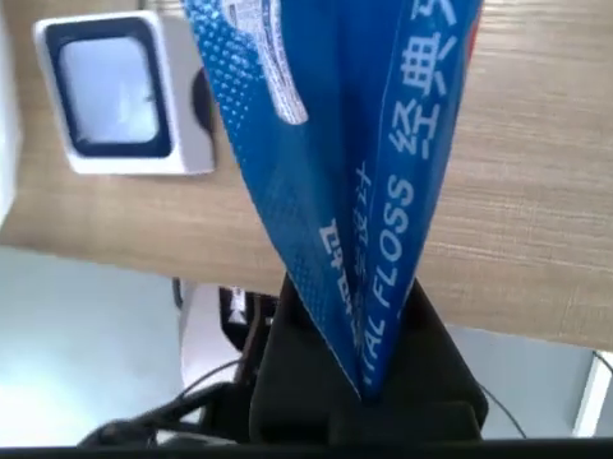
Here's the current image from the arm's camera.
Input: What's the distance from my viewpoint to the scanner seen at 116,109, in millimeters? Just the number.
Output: 252
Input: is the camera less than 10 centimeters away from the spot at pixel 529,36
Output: No
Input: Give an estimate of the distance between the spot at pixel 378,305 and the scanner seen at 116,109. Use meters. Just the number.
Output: 0.24
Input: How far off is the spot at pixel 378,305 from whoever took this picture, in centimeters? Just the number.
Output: 7
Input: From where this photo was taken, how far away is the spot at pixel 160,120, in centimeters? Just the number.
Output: 26
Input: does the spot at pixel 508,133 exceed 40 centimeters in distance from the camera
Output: No
